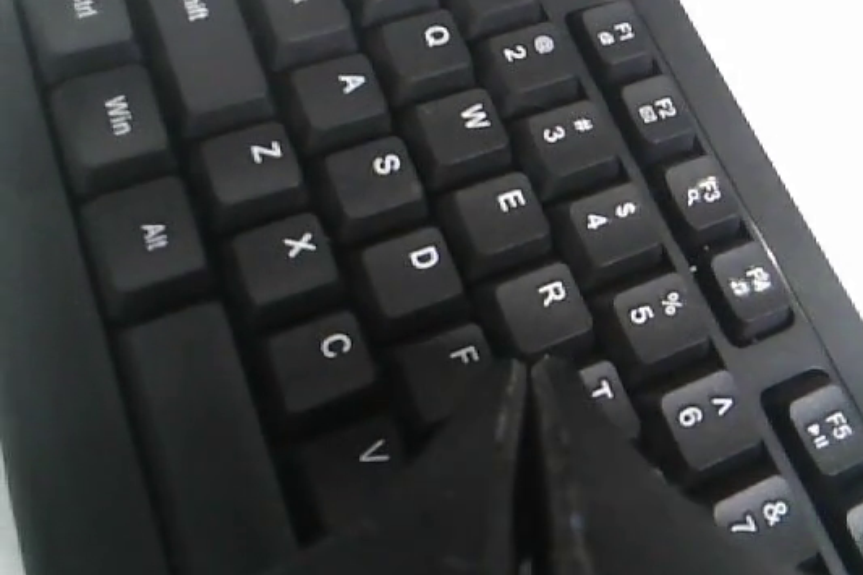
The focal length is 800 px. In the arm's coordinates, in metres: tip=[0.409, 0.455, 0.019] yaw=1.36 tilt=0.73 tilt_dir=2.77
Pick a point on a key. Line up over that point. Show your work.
Key: pixel (109, 128)
Going straight down, the gripper lands at: (517, 464)
Offset right in the image ≈ -0.072 m
Offset up in the image ≈ 0.054 m
Image right, in the arm's axes = (cos(yaw), sin(yaw)) = (cos(1.36), sin(1.36)) = (0.209, 0.978)
Image up, in the arm's axes = (-sin(yaw), cos(yaw)) = (-0.978, 0.209)
Move = offset right × image right + offset up × image up = -0.072 × (0.209, 0.978) + 0.054 × (-0.978, 0.209) = (-0.068, -0.059) m
New position = tip + move = (0.409, 0.455) + (-0.068, -0.059) = (0.341, 0.396) m
Length of the move = √((-0.068)² + (-0.059)²) = 0.090 m
Already lined up (within 0.02 m)? 0.090 ≥ 0.02, so no
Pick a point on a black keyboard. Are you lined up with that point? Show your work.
Black keyboard: pixel (335, 153)
Going straight down, the gripper lands at: (517, 464)
Offset right in the image ≈ -0.034 m
Offset up in the image ≈ 0.053 m
Image right, in the arm's axes = (cos(yaw), sin(yaw)) = (cos(1.36), sin(1.36)) = (0.209, 0.978)
Image up, in the arm's axes = (-sin(yaw), cos(yaw)) = (-0.978, 0.209)
Move = offset right × image right + offset up × image up = -0.034 × (0.209, 0.978) + 0.053 × (-0.978, 0.209) = (-0.059, -0.022) m
New position = tip + move = (0.409, 0.455) + (-0.059, -0.022) = (0.350, 0.433) m
Length of the move = √((-0.059)² + (-0.022)²) = 0.063 m
Lined up (within 0.02 m)? 0.063 ≥ 0.02, so no
